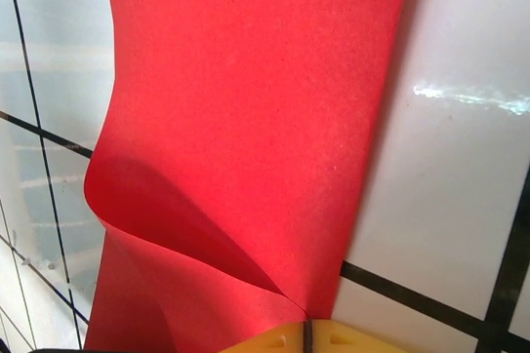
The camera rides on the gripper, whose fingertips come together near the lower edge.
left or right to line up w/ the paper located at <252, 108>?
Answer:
left
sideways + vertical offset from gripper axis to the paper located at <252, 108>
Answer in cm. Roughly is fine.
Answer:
1 to the left, then 5 up
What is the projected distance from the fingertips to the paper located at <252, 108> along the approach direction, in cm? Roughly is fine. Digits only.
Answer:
2
